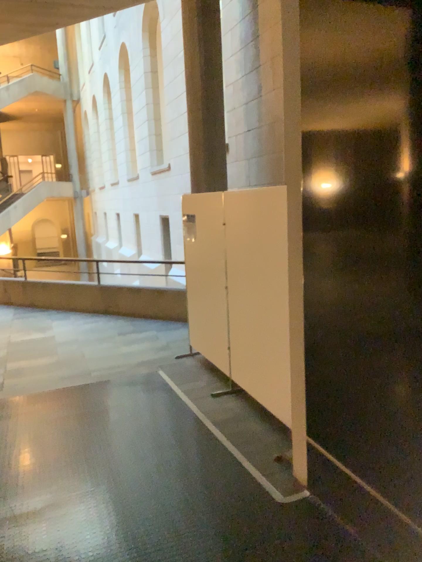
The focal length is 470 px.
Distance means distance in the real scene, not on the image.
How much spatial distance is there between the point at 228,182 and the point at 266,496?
271 cm

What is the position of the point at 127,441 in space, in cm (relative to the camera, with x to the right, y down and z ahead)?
(-61, 123, 345)

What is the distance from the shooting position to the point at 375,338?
202 centimetres

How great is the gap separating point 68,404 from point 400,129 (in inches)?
146

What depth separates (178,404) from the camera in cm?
419

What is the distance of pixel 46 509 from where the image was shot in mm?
2646

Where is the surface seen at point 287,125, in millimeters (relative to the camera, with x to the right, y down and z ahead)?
(420, -808, 2527)

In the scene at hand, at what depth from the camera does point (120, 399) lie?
4.35 metres

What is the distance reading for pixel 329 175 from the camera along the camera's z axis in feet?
7.32

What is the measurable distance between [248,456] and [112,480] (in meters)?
0.91

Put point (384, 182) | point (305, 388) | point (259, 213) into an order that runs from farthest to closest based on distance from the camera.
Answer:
point (259, 213) → point (305, 388) → point (384, 182)

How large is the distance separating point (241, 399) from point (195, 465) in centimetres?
139

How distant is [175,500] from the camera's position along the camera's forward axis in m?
2.66

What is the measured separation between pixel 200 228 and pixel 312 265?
2589mm

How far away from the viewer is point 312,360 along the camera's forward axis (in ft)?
8.58

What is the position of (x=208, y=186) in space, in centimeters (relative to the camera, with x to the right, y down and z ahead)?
(-1, -91, 482)

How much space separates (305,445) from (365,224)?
1.41 meters

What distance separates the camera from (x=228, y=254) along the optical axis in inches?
175

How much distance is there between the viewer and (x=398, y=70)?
1.77 meters

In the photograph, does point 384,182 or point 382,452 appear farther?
point 382,452

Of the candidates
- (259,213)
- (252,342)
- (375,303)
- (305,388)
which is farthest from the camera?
(252,342)

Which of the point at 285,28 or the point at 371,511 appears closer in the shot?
the point at 371,511

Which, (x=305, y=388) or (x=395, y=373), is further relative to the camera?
(x=305, y=388)
